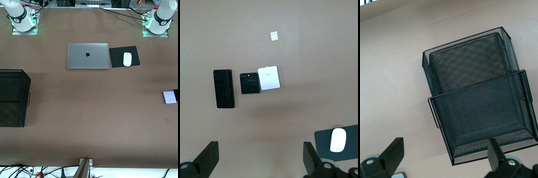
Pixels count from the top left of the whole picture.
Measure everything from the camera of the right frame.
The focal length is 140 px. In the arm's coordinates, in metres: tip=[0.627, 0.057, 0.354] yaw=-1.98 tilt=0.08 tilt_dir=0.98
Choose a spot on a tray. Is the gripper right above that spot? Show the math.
Tray: at (485, 107)
Spot straight below the gripper: (460, 96)
Offset right in the picture ≈ 0.089 m
Offset up in the picture ≈ -0.043 m
Picture right, in the arm's axes = (cos(yaw), sin(yaw)) = (cos(-1.98), sin(-1.98)) = (-0.398, -0.917)
Picture up, in the arm's axes = (-sin(yaw), cos(yaw)) = (0.917, -0.398)
Move = offset right × picture right + offset up × picture up = 0.089 × (-0.398, -0.917) + (-0.043) × (0.917, -0.398) = (-0.075, -0.064) m
New position = tip + move = (0.627, 0.057) + (-0.075, -0.064) = (0.552, -0.007) m
Length of the move = √((-0.075)² + (-0.064)²) = 0.099 m
Lined up (within 0.02 m)? 0.099 ≥ 0.02, so no
